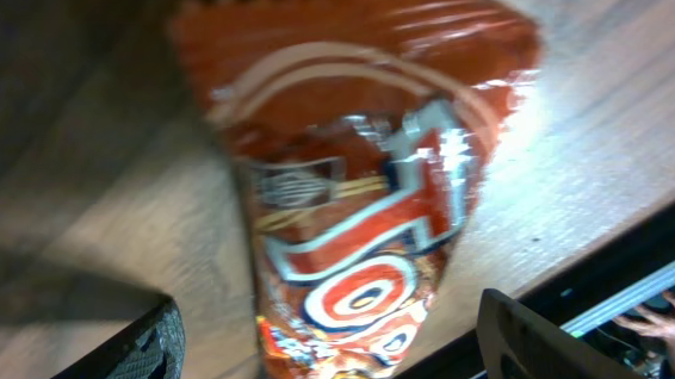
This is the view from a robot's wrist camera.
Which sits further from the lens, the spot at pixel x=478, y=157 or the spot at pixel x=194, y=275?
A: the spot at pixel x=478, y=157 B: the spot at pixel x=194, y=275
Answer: B
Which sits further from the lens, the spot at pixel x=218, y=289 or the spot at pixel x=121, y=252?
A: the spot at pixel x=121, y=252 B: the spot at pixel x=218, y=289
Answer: B
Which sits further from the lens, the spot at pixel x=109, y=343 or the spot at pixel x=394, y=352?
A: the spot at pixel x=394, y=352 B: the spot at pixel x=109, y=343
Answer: A
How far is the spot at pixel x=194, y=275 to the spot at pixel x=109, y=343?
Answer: 2.3 cm
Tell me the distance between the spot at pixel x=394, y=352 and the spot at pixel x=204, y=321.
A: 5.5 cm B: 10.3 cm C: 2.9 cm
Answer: A
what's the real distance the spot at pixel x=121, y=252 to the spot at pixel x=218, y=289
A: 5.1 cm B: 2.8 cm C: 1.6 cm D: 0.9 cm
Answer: B
